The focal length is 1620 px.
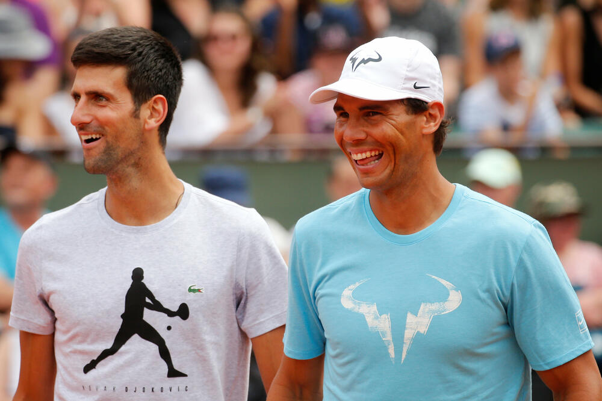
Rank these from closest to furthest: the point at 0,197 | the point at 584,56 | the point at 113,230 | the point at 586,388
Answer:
the point at 586,388 → the point at 113,230 → the point at 0,197 → the point at 584,56

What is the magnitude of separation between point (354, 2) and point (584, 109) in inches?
113

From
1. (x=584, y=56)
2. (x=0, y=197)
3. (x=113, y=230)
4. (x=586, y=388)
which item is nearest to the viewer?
(x=586, y=388)

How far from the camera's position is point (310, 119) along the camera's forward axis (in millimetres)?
15086

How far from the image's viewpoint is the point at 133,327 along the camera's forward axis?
570 cm

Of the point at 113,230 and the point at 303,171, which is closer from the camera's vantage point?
the point at 113,230

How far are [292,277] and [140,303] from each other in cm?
56

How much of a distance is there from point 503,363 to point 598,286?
7810 mm

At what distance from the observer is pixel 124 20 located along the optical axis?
1498 cm

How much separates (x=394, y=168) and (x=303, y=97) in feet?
33.4

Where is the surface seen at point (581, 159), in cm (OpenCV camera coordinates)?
(253, -37, 1453)

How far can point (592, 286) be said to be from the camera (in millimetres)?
12516

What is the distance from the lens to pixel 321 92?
215 inches

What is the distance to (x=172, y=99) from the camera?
6285 mm

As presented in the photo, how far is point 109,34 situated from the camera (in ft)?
19.7

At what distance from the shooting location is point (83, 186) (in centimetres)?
1396

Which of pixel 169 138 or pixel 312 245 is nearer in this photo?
pixel 312 245

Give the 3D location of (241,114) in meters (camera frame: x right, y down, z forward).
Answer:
(-0.54, -0.79, 14.80)

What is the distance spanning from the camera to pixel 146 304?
5723 mm

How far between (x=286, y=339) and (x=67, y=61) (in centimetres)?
990

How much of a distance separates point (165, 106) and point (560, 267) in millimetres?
1889

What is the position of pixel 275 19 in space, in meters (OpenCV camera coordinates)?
(-0.26, -1.86, 16.58)

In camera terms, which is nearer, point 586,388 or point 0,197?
point 586,388
